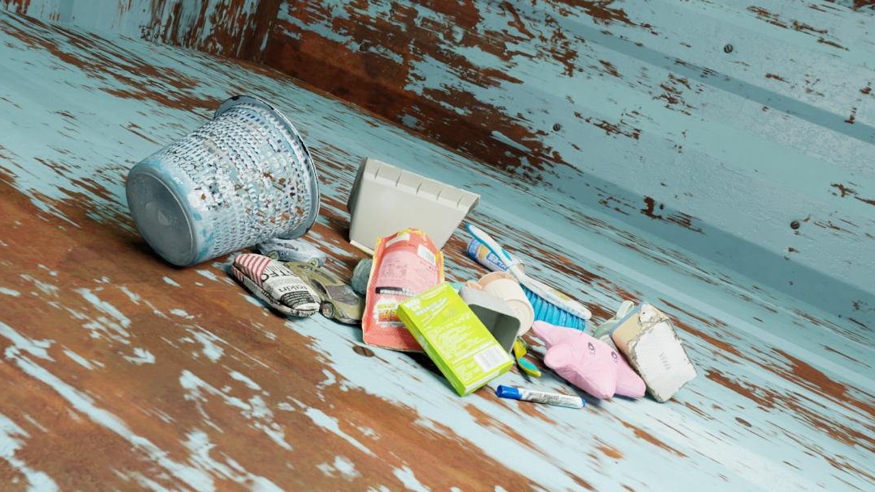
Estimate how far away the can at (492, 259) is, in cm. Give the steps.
Opposite edges: (466, 248), (525, 270)
Physical size ≈ 13.5 cm
Size in the image = sqrt((525 - 466)^2 + (270 - 248)^2) = 63 px
Focal length ≈ 740 px
Distance = focal length * physical size / size in the image = 740 * 13.5 / 63 = 158.6 cm
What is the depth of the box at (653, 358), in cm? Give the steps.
Opposite edges: (628, 312), (681, 387)
Physical size ≈ 14.7 cm
Size in the image = sqrt((681 - 628)^2 + (387 - 312)^2) = 92 px
Distance = focal length * physical size / size in the image = 740 * 14.7 / 92 = 118.2 cm
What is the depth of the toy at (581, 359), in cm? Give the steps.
Opposite edges: (531, 329), (645, 392)
Physical size ≈ 20.1 cm
Size in the image = sqrt((645 - 531)^2 + (392 - 329)^2) = 130 px
Distance = focal length * physical size / size in the image = 740 * 20.1 / 130 = 114.4 cm
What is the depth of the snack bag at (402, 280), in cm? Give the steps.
Opposite edges: (416, 229), (392, 349)
Physical size ≈ 18.0 cm
Size in the image = sqrt((416 - 392)^2 + (349 - 229)^2) = 122 px
Distance = focal length * physical size / size in the image = 740 * 18.0 / 122 = 109.2 cm
